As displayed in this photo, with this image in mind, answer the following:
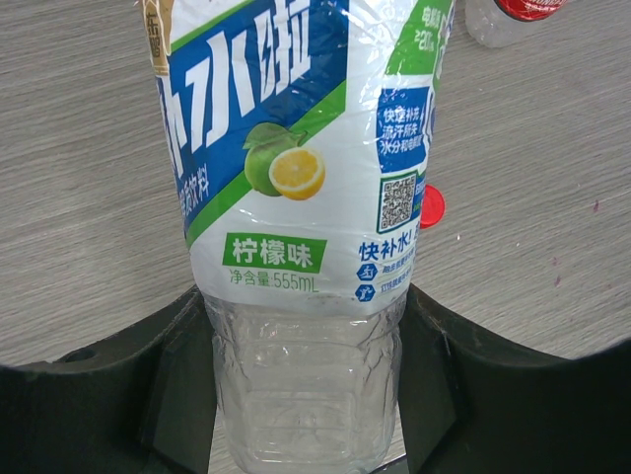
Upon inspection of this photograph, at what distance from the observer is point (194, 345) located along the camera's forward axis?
0.101 metres

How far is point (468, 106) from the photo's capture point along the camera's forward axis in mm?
305

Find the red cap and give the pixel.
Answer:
[431,205]

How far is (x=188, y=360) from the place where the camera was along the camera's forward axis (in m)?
0.095

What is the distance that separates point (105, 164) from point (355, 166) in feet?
0.771

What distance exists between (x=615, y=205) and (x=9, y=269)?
0.448 metres

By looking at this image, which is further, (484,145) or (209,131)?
(484,145)

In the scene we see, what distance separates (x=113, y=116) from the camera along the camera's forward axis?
263mm

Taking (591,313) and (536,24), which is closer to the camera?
(591,313)

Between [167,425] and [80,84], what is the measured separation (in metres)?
0.266

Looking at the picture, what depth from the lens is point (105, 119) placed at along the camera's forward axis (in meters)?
0.262

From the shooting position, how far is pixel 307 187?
0.083 metres

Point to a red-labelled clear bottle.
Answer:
(498, 18)

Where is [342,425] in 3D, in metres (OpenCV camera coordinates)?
(0.008, 0.055, 0.114)

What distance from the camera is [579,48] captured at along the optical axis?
1.077ft

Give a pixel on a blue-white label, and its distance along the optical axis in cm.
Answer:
(296, 148), 8.0 cm

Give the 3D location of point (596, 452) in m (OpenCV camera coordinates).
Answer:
(0.030, 0.023, 0.041)

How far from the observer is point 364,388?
0.110m

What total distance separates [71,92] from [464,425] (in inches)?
11.95

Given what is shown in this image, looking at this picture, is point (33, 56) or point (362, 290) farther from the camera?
point (33, 56)
